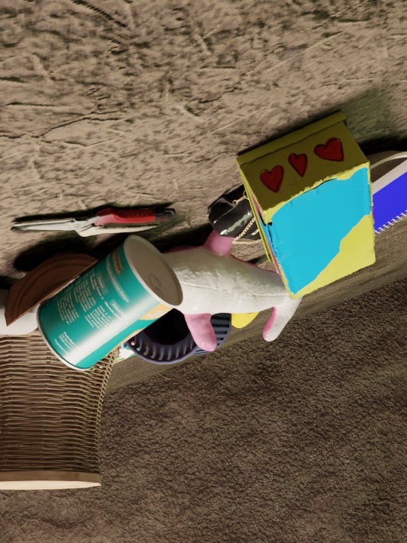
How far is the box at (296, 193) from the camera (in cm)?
76.3
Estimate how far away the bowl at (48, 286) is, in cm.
74.7
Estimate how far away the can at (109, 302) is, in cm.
82.2
